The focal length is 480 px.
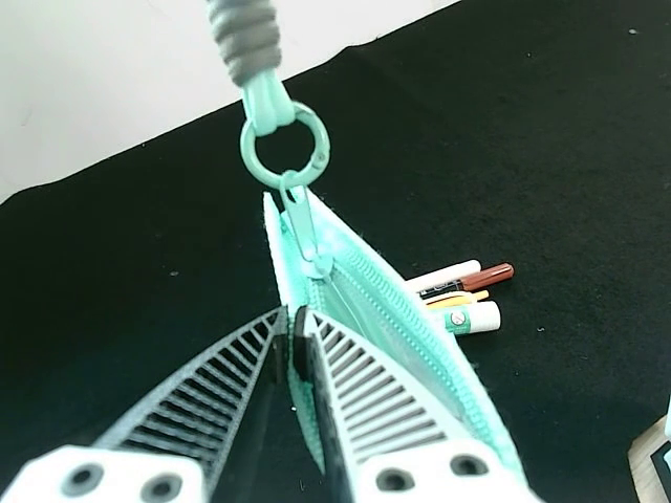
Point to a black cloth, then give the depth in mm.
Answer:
[545, 126], 440 mm

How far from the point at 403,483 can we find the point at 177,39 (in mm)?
559

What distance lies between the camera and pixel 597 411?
0.310 m

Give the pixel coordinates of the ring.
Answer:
[282,147]

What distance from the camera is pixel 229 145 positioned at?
0.538m

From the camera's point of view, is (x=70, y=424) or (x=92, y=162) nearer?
(x=70, y=424)

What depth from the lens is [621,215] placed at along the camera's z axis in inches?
15.04

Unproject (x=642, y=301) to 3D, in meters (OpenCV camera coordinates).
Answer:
(0.227, 0.039, 0.342)

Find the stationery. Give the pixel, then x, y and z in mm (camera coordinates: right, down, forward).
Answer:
(461, 297), at (101, 37, 350)

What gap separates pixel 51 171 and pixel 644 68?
65.1cm

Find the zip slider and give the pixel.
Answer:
[307,237]

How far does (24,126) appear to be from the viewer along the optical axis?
528 millimetres

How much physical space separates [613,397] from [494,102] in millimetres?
280

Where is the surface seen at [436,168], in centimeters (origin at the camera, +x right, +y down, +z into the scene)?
(10.0, -7.0, 42.6)

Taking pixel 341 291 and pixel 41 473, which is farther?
pixel 341 291

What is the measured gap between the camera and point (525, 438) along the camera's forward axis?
12.01 inches

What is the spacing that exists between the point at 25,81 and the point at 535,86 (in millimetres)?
520

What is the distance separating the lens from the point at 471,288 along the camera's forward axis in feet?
1.184

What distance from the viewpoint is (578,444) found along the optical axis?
301mm

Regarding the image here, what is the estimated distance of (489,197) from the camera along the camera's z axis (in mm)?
402

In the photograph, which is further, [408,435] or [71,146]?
[71,146]
